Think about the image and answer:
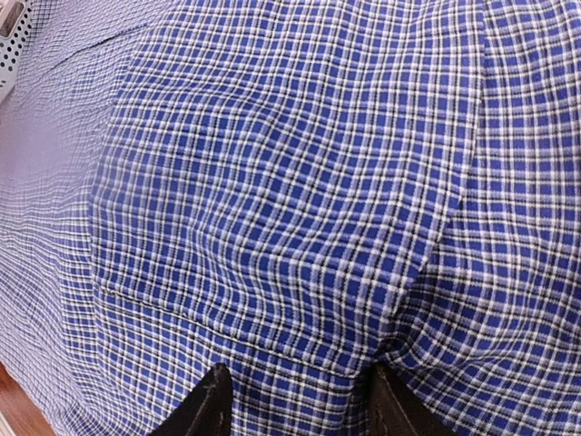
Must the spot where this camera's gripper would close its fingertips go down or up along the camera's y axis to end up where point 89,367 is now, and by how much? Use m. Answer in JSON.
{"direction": "down", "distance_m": 0.028}

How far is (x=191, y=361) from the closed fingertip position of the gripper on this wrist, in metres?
0.044

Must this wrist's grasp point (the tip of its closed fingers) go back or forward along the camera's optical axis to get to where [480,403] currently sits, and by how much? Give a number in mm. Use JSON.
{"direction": "back", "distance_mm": 18}

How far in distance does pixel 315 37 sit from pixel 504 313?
0.122 m

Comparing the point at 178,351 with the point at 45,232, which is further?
the point at 45,232

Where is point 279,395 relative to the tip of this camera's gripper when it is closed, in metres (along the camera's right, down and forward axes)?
(-0.007, 0.005, -0.002)

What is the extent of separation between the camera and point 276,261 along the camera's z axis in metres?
0.095

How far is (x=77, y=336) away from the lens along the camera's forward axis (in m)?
0.129

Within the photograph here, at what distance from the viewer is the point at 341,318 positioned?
0.284ft

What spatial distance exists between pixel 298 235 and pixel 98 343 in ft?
0.380

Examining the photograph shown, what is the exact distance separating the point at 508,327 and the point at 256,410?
8.9 centimetres

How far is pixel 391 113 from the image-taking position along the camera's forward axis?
0.322ft

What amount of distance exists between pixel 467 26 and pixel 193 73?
0.365 ft

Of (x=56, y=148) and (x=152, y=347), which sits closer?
(x=152, y=347)

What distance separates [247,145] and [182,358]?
0.086 meters

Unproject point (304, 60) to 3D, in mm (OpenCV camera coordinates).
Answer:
(4, -62, 112)

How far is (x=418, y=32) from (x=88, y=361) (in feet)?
0.726

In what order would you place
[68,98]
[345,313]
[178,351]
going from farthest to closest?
[68,98] > [178,351] > [345,313]

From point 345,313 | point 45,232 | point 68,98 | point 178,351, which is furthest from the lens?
point 68,98

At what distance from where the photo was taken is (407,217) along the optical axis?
0.296 ft

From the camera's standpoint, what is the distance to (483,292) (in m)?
0.079

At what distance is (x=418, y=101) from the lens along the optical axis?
0.312 feet

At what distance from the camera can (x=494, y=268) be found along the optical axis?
7.9 centimetres

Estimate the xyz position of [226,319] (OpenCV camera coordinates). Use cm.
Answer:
(-2.3, 3.5, 10.0)

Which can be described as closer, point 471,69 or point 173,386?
point 471,69

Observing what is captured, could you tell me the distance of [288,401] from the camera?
0.089 m

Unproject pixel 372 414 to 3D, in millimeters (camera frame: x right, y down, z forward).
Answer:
(25, 65, 85)
